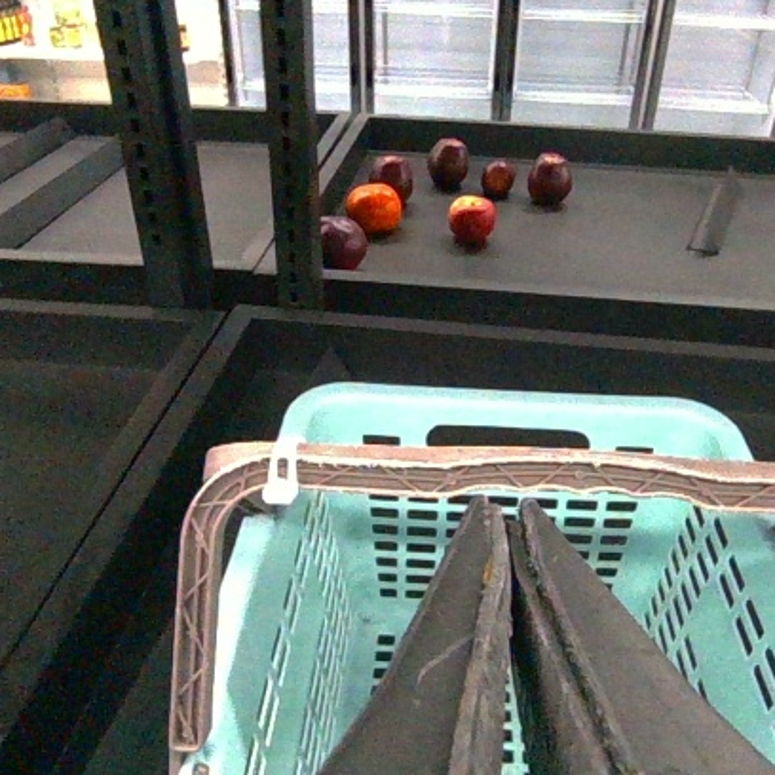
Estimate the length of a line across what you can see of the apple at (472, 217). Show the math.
Real span ≈ 8.0 cm
Opposite edges: (472, 196), (472, 247)
Apparent span = 247 − 196 = 51 px
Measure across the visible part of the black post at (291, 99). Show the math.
Real span ≈ 4.5 cm
Opposite edges: (267, 101), (314, 99)
Apparent span = √((314 − 267)² + (101 − 99)²) = 47 px
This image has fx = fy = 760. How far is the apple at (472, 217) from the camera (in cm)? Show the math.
Distance from the camera = focal length × real span ÷ apparent span = 760 × 8.0 ÷ 51 = 119.2 cm
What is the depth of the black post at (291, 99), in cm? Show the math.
Distance from the camera = focal length × real span ÷ apparent span = 760 × 4.5 ÷ 47 = 72.8 cm
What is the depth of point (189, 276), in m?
0.849
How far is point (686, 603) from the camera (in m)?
0.480
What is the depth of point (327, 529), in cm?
49.3
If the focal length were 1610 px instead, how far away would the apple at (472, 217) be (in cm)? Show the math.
Distance from the camera = focal length × real span ÷ apparent span = 1610 × 8.0 ÷ 51 = 252.5 cm
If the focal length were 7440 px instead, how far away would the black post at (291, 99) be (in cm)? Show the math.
Distance from the camera = focal length × real span ÷ apparent span = 7440 × 4.5 ÷ 47 = 712.3 cm
